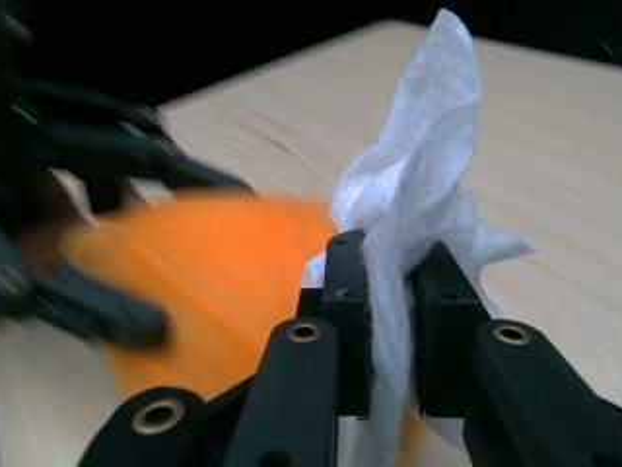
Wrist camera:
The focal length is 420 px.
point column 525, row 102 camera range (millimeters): 403
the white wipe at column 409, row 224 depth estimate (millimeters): 82
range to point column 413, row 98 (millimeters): 97
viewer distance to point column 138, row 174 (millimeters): 183
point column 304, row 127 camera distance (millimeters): 426
